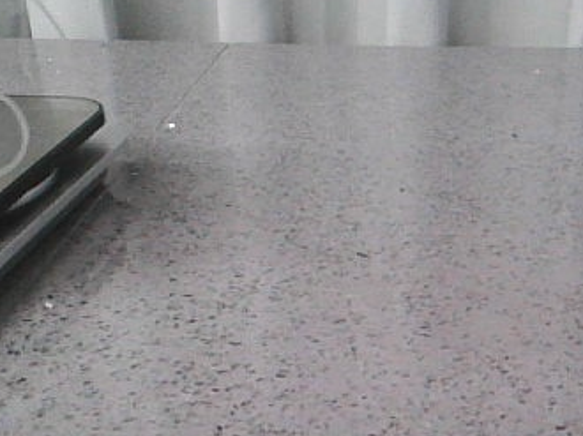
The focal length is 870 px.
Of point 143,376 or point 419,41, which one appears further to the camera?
point 419,41

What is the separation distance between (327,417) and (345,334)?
4.6 cm

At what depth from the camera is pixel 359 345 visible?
288mm

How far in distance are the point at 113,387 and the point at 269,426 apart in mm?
54

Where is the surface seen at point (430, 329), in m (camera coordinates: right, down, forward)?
(0.048, 0.038, 0.295)

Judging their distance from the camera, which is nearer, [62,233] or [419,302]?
[419,302]

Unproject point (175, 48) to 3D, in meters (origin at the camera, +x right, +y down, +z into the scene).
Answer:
(-0.085, -0.126, 0.676)

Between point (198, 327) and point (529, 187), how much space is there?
0.185 meters

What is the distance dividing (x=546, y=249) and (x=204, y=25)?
43.4 cm

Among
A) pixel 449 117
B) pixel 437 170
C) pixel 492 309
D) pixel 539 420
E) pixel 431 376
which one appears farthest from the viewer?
pixel 449 117

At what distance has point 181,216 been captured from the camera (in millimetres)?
392

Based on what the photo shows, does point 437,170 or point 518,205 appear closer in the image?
point 518,205

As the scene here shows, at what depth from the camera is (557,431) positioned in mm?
242

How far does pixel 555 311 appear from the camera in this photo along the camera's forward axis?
0.302 m

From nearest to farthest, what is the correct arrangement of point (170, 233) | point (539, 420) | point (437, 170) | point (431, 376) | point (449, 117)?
point (539, 420) → point (431, 376) → point (170, 233) → point (437, 170) → point (449, 117)

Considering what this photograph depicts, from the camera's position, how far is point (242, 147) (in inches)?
18.55

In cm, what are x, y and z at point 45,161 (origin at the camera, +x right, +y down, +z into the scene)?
(-9.6, -2.2, 36.1)

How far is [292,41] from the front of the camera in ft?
2.298

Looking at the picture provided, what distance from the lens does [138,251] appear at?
1.187 feet

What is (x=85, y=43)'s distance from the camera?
2.269 ft

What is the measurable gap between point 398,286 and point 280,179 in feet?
0.404

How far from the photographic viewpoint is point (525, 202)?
39.2 cm

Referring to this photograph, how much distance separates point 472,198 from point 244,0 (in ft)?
1.129
